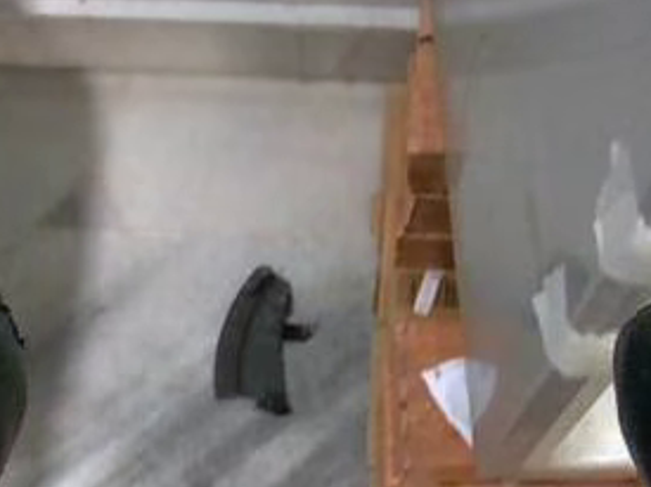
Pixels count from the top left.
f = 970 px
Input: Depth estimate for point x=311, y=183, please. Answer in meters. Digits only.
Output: 0.890
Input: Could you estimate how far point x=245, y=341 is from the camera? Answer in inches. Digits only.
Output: 32.3
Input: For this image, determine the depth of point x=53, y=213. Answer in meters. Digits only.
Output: 0.881
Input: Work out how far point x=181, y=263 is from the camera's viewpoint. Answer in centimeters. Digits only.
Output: 86.0
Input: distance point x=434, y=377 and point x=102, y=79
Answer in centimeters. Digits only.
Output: 50.7
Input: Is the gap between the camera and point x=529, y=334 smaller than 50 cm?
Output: yes
